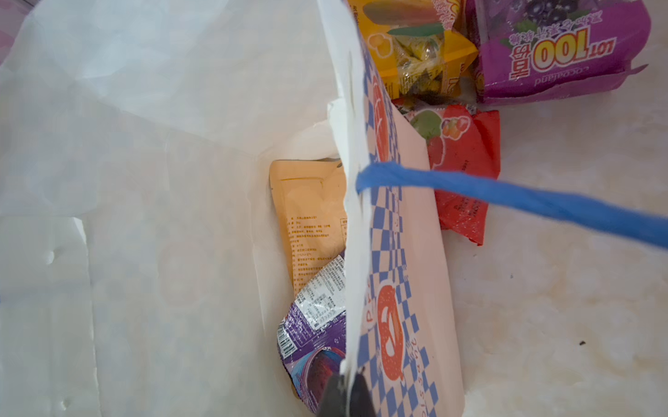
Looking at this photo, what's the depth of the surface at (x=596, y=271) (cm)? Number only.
28.6
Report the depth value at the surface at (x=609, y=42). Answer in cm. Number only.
26.1
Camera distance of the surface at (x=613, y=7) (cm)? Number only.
26.3
